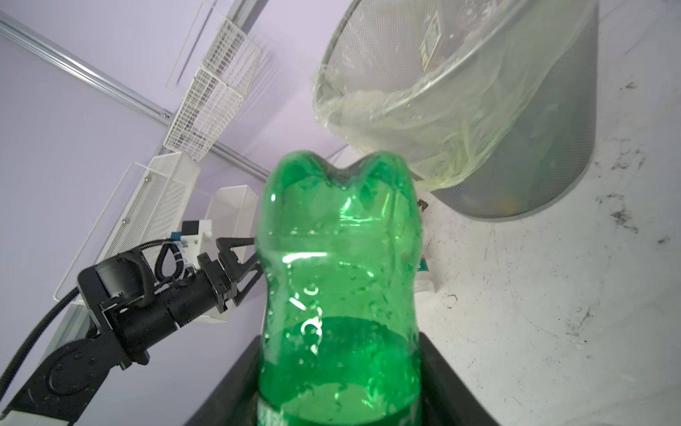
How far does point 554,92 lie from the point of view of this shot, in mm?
Roughly 210 millimeters
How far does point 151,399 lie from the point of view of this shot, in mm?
Roughly 563 millimeters
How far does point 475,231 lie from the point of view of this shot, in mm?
Roughly 383 millimeters
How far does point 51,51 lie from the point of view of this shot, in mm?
Roughly 550 millimeters
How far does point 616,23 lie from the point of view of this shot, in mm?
Roughly 349 millimeters
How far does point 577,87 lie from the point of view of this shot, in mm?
Roughly 227 millimeters
